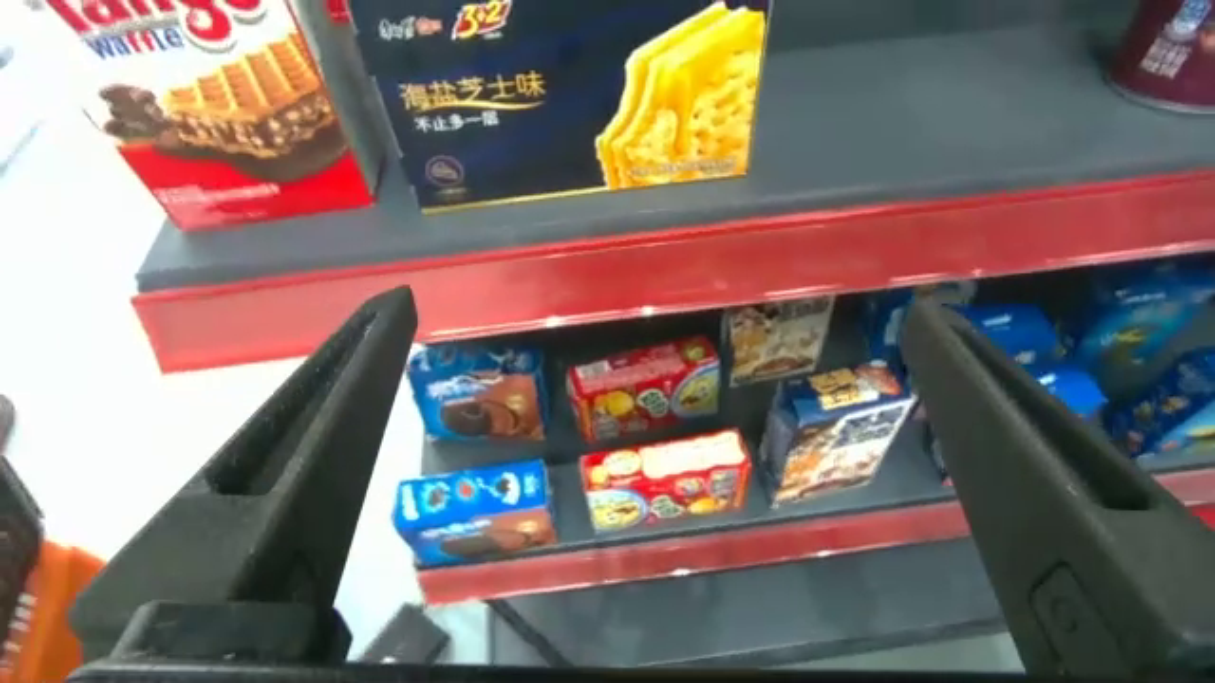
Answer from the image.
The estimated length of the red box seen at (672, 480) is 6.0 in.
